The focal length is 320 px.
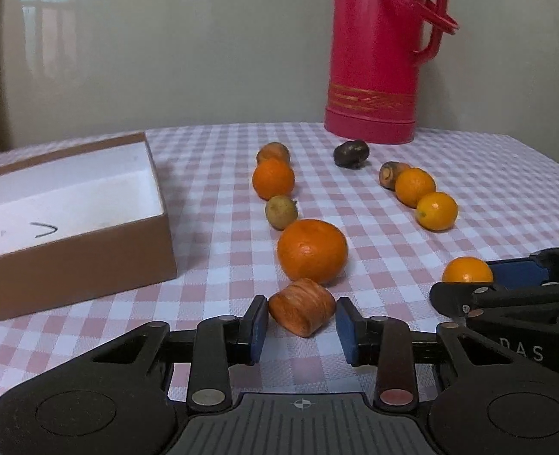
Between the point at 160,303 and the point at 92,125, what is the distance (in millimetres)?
522

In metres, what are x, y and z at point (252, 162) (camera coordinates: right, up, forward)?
(-0.032, 0.076, 0.370)

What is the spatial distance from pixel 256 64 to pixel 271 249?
41.8 cm

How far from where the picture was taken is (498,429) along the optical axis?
4.2 centimetres

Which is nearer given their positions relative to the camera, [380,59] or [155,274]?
[155,274]

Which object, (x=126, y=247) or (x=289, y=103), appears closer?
(x=126, y=247)

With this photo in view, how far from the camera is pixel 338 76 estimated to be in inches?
17.39

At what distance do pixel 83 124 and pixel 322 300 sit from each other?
0.604 meters

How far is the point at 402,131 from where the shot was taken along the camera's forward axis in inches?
17.61

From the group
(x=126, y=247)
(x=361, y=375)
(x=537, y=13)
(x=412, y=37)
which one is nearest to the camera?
(x=361, y=375)

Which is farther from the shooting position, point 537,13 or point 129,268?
point 537,13

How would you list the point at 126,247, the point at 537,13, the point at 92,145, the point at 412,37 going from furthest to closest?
the point at 537,13
the point at 412,37
the point at 92,145
the point at 126,247

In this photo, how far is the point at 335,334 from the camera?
0.159m

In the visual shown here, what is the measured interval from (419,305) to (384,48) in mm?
369

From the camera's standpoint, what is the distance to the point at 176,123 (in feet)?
1.809

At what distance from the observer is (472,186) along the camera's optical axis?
332 mm

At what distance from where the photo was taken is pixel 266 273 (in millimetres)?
201

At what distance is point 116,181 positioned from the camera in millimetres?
316

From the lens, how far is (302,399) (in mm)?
61

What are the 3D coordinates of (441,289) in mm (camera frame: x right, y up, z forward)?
(91, -35, 161)

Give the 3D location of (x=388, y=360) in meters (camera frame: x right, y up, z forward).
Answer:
(0.028, -0.035, 0.075)

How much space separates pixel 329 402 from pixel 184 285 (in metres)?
0.147

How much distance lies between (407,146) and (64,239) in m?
0.451
